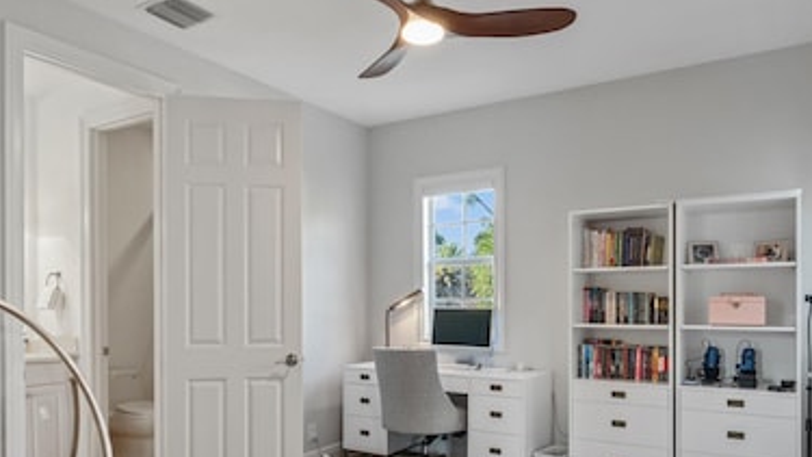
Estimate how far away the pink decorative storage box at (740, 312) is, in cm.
355.9
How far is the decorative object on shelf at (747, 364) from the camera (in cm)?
360.4
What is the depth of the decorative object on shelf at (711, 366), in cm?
371.5
